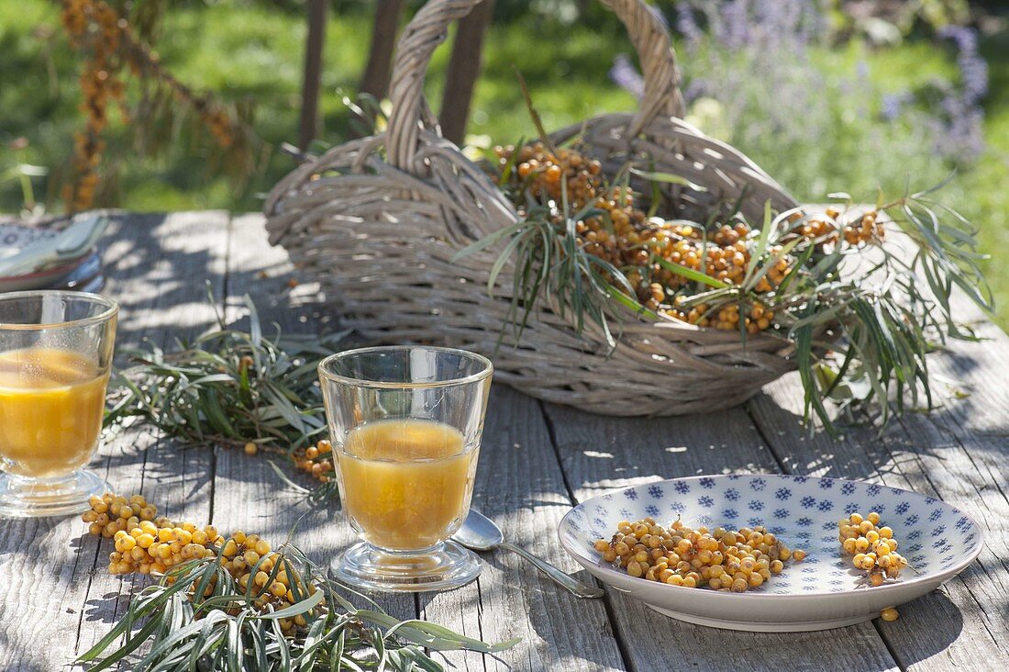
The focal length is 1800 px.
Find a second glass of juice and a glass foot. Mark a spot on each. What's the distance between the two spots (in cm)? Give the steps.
Second glass of juice: pixel (405, 461), depth ~ 84.7 cm
Glass foot: pixel (406, 568), depth ~ 86.5 cm
Difference across the image ~ 5.3 cm
Depth difference = 86.5 - 84.7 = 1.8 cm
Total distance = sqrt(difference across the image**2 + depth difference**2) = sqrt(5.3**2 + 1.8**2) = 5.6 cm
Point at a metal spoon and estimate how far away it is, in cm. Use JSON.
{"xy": [494, 539], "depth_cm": 90.0}
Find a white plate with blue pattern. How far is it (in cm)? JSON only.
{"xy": [794, 525], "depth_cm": 90.8}
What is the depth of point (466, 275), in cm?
111.9
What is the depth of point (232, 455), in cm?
101.2
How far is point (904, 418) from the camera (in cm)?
109.0
